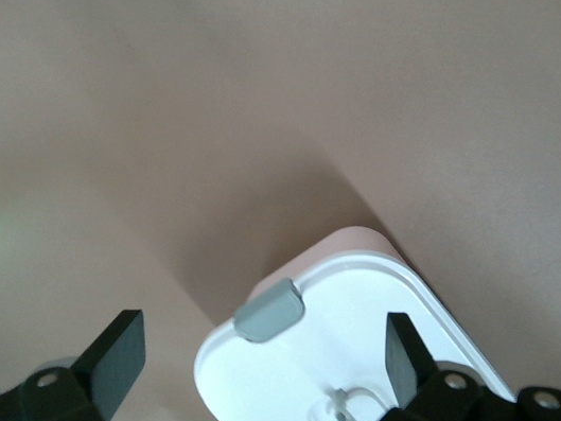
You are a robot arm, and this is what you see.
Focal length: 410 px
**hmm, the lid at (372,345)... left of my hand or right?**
Right.

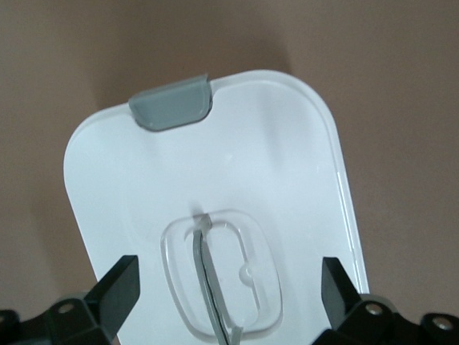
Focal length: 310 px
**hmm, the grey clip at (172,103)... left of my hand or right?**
Left.

